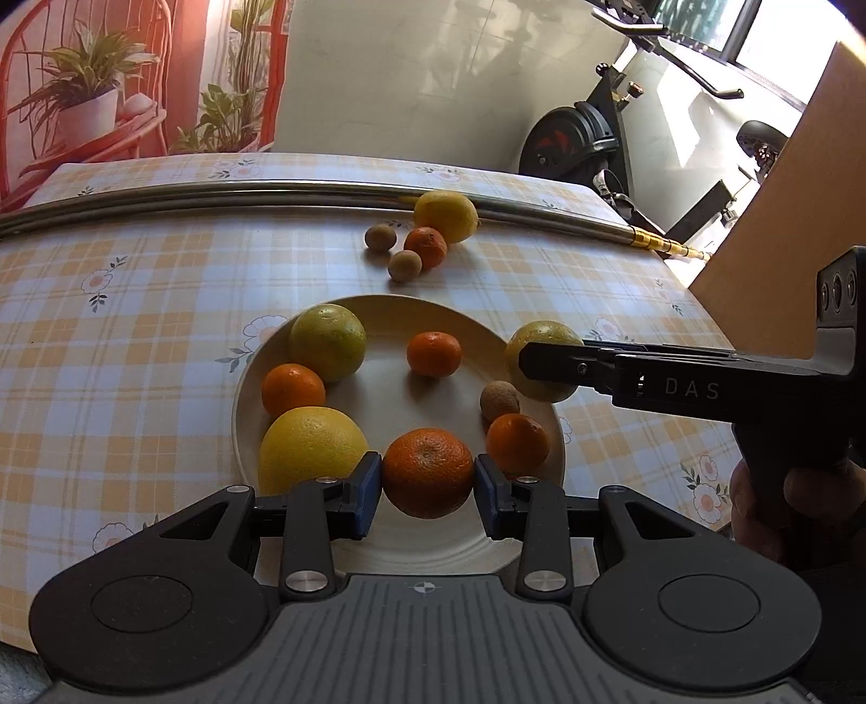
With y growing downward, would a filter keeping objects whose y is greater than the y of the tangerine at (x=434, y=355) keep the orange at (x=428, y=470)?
Yes
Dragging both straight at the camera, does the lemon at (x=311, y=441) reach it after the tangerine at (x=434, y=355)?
No
